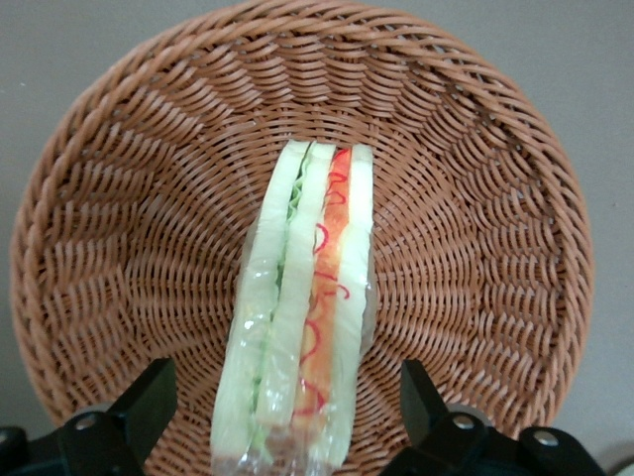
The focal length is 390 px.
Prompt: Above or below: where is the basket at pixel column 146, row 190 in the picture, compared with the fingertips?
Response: above

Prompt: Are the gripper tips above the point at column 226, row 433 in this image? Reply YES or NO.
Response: YES

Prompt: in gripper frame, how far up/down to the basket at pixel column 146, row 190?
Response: 7.2 cm up

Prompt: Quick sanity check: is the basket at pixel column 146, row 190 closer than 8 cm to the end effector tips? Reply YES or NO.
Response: NO

